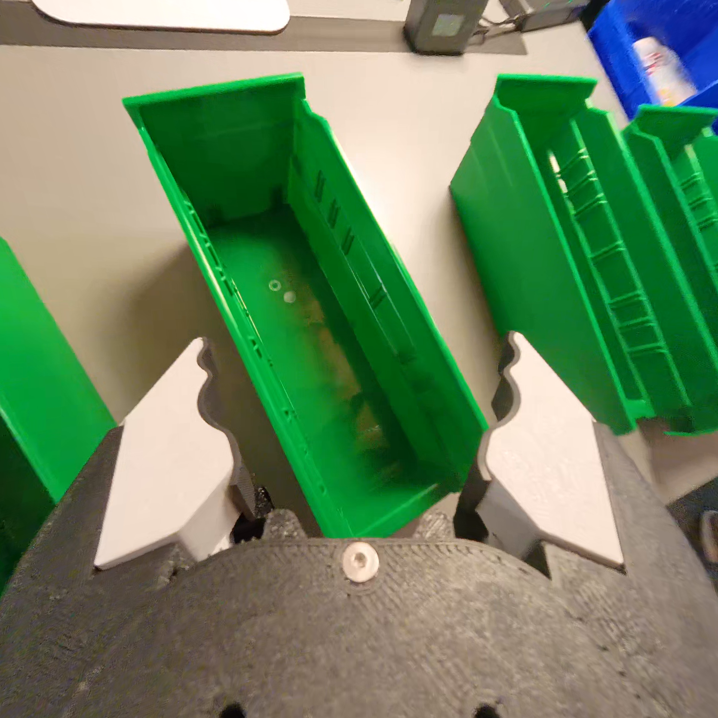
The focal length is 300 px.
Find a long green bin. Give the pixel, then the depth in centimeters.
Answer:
[295, 295], 26.8 centimeters

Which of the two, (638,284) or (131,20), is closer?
(638,284)

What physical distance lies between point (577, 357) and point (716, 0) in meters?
0.78

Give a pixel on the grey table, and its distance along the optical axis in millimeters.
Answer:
(70, 186), 243 millimeters

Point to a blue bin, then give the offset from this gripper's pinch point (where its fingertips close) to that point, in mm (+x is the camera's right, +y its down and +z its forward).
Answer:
[660, 50], offset (516, -512, 363)

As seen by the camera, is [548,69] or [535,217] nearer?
[535,217]

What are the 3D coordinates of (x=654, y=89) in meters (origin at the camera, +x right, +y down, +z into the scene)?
(0.439, -0.400, 0.447)

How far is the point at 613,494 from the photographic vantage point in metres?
0.06

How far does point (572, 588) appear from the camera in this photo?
51mm

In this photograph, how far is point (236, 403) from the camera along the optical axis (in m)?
0.24

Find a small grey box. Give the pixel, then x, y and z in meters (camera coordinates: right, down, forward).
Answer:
[441,27], at (0.092, -0.373, 0.339)

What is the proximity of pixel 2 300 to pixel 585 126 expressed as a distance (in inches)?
17.88

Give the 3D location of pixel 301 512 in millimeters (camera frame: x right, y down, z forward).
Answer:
(-45, 120, 235)

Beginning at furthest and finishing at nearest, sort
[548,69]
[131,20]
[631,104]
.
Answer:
1. [631,104]
2. [548,69]
3. [131,20]

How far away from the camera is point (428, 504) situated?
0.21m

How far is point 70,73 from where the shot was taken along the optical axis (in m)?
0.26

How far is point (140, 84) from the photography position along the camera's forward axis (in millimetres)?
274

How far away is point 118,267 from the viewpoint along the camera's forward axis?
240 mm

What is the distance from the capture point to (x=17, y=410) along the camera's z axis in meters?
0.13

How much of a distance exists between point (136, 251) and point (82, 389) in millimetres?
118

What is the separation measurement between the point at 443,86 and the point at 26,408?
0.48 m
